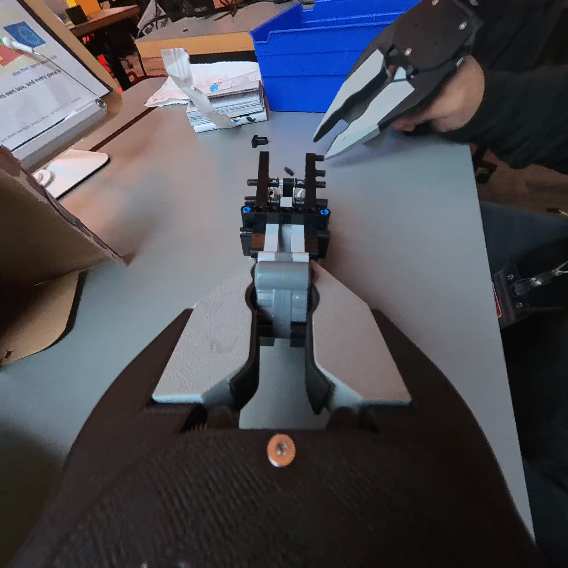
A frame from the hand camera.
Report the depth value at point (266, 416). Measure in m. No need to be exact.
0.16 m.
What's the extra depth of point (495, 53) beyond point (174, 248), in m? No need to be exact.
0.36 m.
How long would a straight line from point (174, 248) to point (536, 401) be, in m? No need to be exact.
0.34 m.
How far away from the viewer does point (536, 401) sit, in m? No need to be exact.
0.17 m.
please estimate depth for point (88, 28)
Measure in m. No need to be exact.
1.34 m.
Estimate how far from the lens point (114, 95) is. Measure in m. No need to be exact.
0.37 m.
